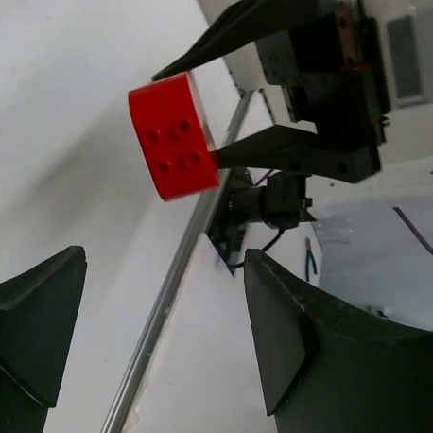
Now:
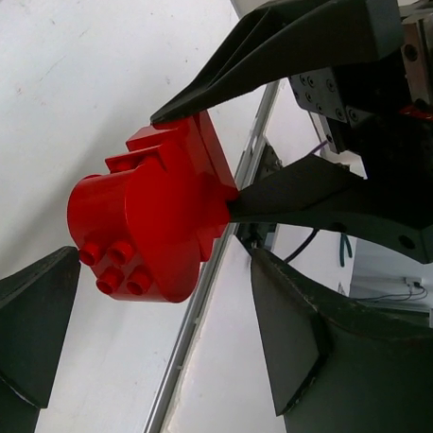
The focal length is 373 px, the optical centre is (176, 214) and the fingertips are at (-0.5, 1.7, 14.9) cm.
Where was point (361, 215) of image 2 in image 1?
[311, 152]
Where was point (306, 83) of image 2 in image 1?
[273, 61]
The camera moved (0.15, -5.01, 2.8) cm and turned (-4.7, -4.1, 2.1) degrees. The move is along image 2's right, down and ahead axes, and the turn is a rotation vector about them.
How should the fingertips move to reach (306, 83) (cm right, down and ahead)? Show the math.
In image 1: (273, 61)
Lens distortion: small
Without the rotation = (273, 61) rotated by (4.7, 4.1, -2.1) degrees = (300, 16)
Disparity in y = 16 - 83 = -67 px
Pixels from centre = 16 - 214 = -198 px
Depth = (focal length * move down - pixels from centre * move ahead) / disparity = (373 * (-5.01) - (-198) * 2.8) / (-67) = (-1868.73 - (-554.4)) / (-67) = -1314.33 / (-67) = 19.6 cm
Right of the camera ~ 7.0 cm
Down from the camera ~ -7.0 cm
From the fingertips = (right, down, depth) - fingertips = (7.0, -7.0, 19.6) - (-0.5, 1.7, 14.9) = (7.5, -8.7, 4.7) cm
Between the fingers? no
